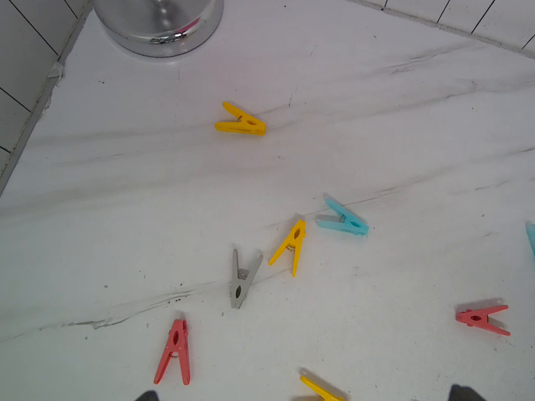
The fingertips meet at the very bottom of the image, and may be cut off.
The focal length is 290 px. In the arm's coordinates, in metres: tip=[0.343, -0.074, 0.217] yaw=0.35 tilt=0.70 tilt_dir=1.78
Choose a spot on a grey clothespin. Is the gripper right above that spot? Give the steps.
Grey clothespin: pixel (243, 276)
Going straight down, the gripper lands at: (272, 336)
Error right in the picture ≈ -0.031 m
Error up in the picture ≈ 0.057 m
Picture right, in the arm's axes = (cos(yaw), sin(yaw)) = (cos(0.35), sin(0.35)) = (0.939, 0.343)
Picture up, in the arm's axes = (-sin(yaw), cos(yaw)) = (-0.343, 0.939)
Move = error right * picture right + error up * picture up = -0.031 * (0.939, 0.343) + 0.057 * (-0.343, 0.939) = (-0.049, 0.043) m
Goal = tip + move = (0.343, -0.074) + (-0.049, 0.043) = (0.294, -0.031) m
Length of the move = sqrt((-0.049)^2 + 0.043^2) = 0.065 m
Lined up (within 0.02 m)? 0.065 >= 0.02, so no
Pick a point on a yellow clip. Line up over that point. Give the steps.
Yellow clip: pixel (248, 124)
Going straight down, the gripper lands at: (272, 336)
Error right in the picture ≈ -0.030 m
Error up in the picture ≈ 0.215 m
Picture right, in the arm's axes = (cos(yaw), sin(yaw)) = (cos(0.35), sin(0.35)) = (0.939, 0.343)
Picture up, in the arm's axes = (-sin(yaw), cos(yaw)) = (-0.343, 0.939)
Move = error right * picture right + error up * picture up = -0.030 * (0.939, 0.343) + 0.215 * (-0.343, 0.939) = (-0.102, 0.192) m
Goal = tip + move = (0.343, -0.074) + (-0.102, 0.192) = (0.241, 0.118) m
Length of the move = sqrt((-0.102)^2 + 0.192^2) = 0.217 m
Already lined up (within 0.02 m)? 0.217 >= 0.02, so no
